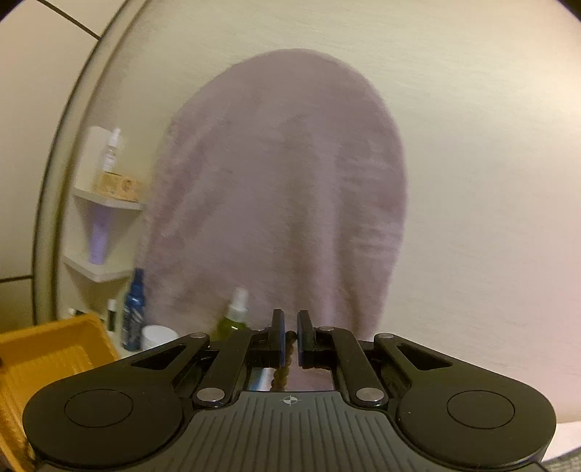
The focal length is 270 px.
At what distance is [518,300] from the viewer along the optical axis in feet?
1.186

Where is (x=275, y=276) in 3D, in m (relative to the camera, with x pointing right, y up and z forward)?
(-0.016, -0.035, 0.396)

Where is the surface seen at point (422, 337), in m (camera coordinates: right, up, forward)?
(0.228, -0.143, 0.403)

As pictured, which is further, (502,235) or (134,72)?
(134,72)

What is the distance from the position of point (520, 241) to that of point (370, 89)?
371 millimetres

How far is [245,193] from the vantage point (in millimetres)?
397

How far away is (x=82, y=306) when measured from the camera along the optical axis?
45.5cm

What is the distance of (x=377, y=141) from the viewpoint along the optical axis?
36.1 centimetres

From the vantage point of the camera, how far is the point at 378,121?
35.9cm

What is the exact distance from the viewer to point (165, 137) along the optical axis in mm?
419

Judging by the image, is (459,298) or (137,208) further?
(137,208)

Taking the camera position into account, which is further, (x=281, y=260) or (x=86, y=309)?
(x=86, y=309)

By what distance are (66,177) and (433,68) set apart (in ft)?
2.646

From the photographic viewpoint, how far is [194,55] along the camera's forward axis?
433 mm

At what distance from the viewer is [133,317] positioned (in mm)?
396

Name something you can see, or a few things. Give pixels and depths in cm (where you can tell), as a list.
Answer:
- brown bead strand (283, 370)
- pink towel (283, 203): 38.6 cm

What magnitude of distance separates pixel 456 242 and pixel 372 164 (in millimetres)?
187

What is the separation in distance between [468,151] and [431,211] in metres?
0.132
